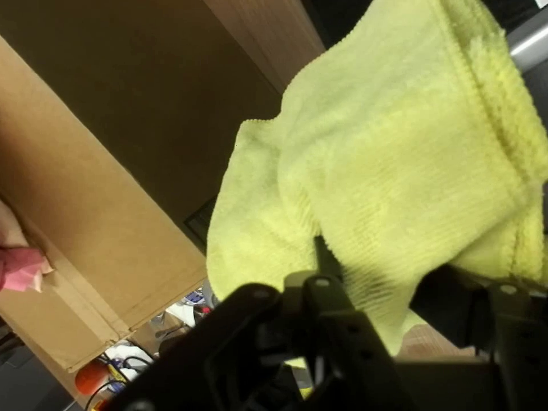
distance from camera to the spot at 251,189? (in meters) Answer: 0.186 meters from the camera.
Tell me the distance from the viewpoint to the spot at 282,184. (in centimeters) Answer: The camera is 16.0 centimeters from the spot at 282,184.
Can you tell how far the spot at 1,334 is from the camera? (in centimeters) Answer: It's roughly 190.2 centimeters from the lens.
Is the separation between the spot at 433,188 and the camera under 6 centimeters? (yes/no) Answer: no
